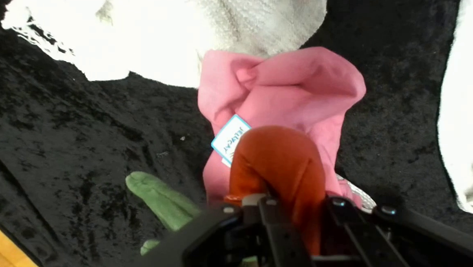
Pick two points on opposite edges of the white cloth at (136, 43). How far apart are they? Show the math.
True span ≈ 24.1 cm
Opposite edges: (32, 43), (303, 43)
Span in pixels = 303 - 32 = 271 px
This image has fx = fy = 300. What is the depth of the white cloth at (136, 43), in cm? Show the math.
Depth = focal length · true span / span in pixels = 300 · 24.1 / 271 = 26.7 cm
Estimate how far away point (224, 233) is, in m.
0.113
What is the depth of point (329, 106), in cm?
23.9
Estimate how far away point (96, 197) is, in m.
0.345
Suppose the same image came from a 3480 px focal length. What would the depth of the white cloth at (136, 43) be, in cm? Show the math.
Depth = focal length · true span / span in pixels = 3480 · 24.1 / 271 = 309.5 cm
